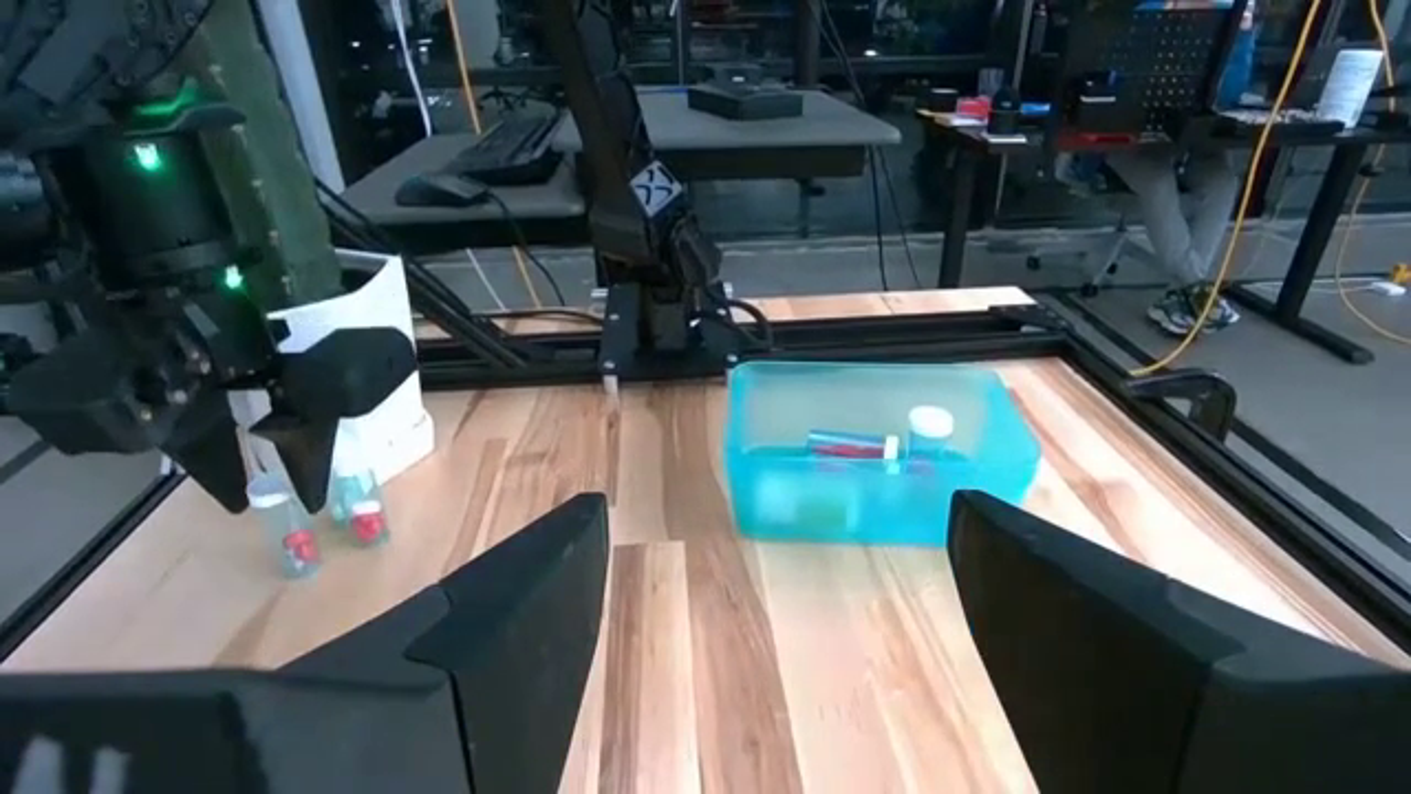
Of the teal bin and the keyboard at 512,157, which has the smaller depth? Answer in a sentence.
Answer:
The teal bin is in front.
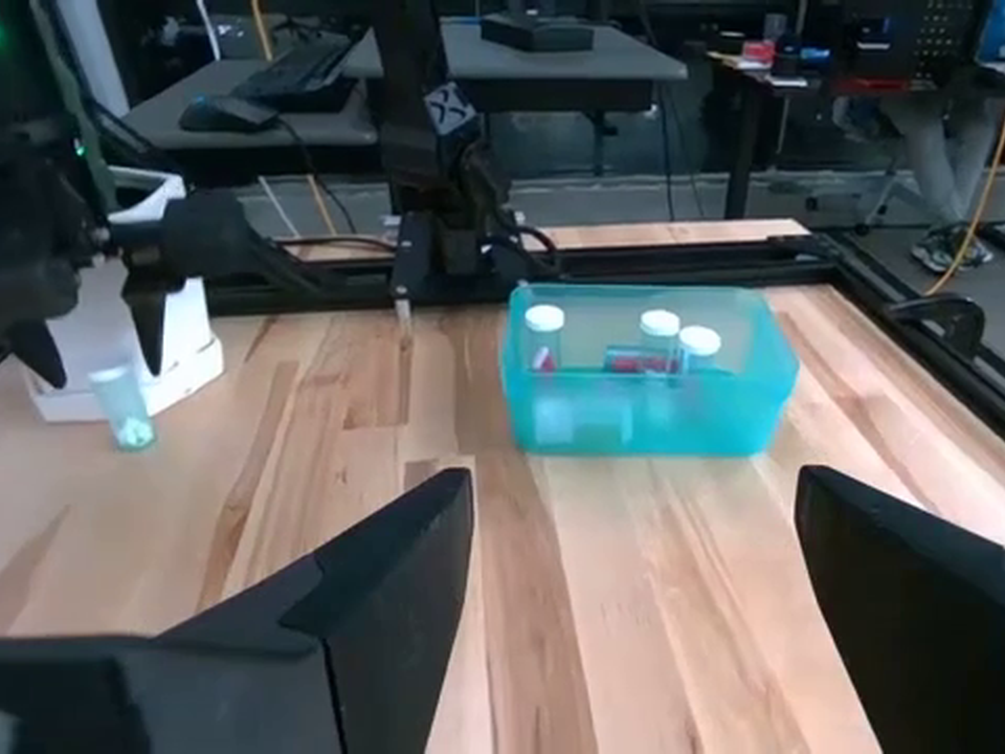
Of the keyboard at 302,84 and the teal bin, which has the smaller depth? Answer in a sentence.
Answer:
The teal bin is in front.
